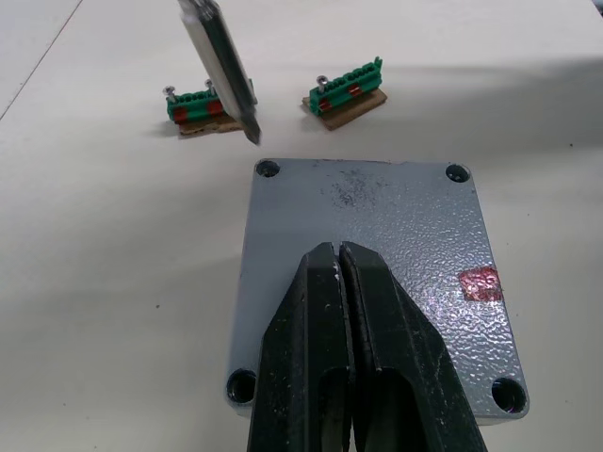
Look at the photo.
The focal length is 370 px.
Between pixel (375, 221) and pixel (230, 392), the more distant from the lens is pixel (375, 221).
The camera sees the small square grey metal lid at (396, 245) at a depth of 10.5 centimetres.
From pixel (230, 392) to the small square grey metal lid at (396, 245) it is 5.8 centimetres.
